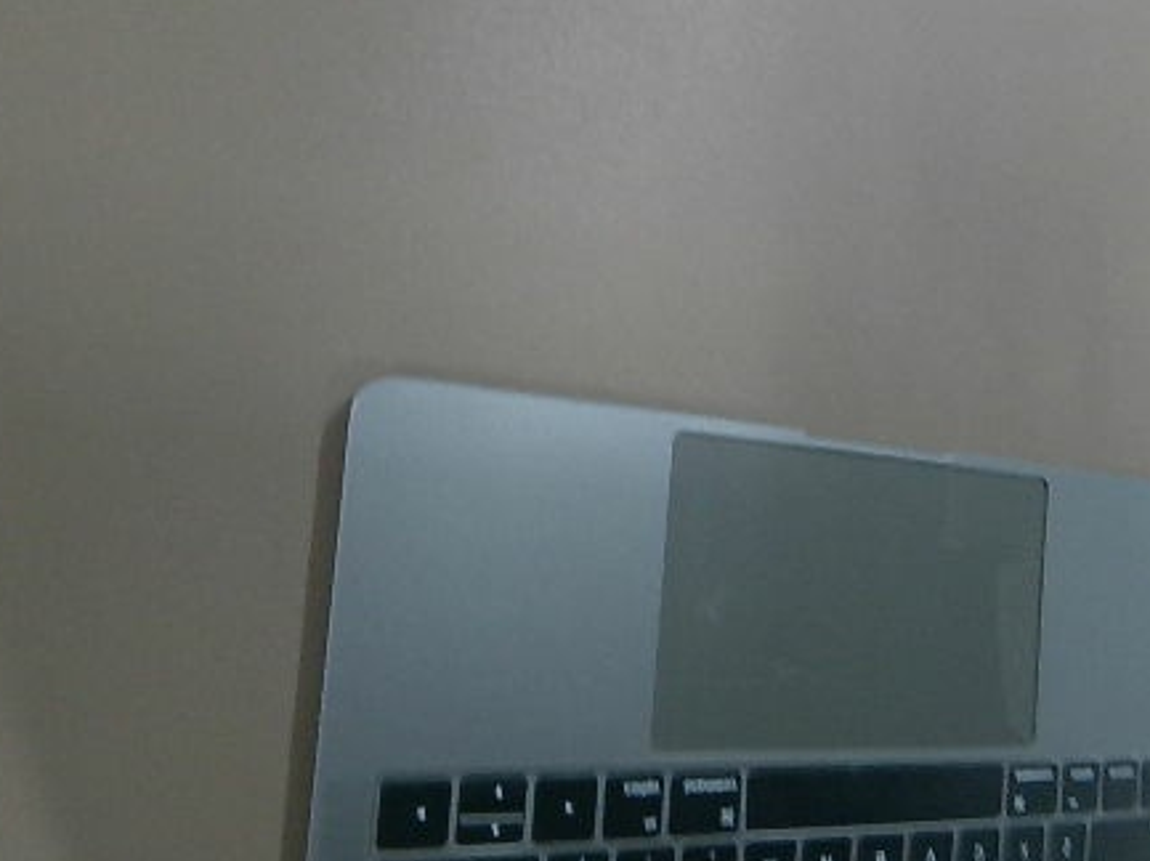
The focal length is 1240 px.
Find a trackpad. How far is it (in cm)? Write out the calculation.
Location: (845, 615)
Edges: (842, 748), (861, 451)
Size in the image = √((861 - 842)² + (748 - 451)²) = 298 px
Physical size ≈ 8.6 cm
Depth = focal length · physical size / size in the image = 1240 · 8.6 / 298 = 35.8 cm
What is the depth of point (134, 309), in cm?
27.2
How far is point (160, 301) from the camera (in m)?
0.28
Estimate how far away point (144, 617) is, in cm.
27.2
